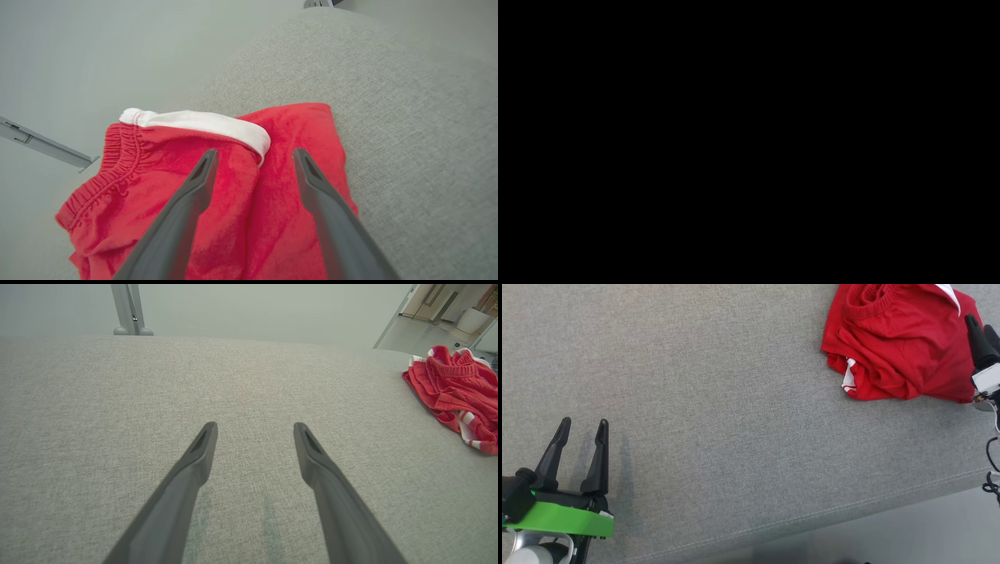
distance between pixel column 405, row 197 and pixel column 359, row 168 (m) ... 0.03
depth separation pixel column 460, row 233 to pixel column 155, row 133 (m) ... 0.08
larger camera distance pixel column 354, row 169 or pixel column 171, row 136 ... pixel column 171, row 136
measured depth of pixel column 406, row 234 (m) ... 0.10
